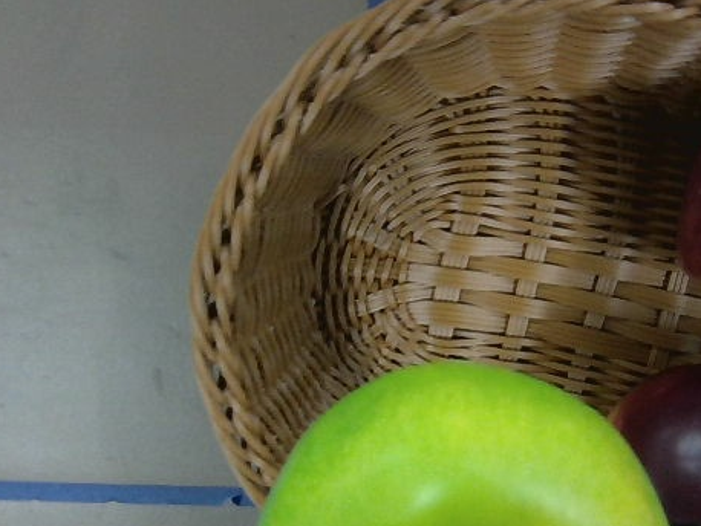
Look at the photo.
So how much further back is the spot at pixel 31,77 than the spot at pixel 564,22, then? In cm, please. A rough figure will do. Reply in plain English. I'd say 7 cm.
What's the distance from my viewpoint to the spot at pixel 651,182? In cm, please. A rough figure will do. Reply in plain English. 29 cm from the camera.
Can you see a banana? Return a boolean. False
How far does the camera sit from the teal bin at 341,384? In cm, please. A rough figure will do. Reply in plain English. I can't answer that: there isn't a teal bin in the photo.
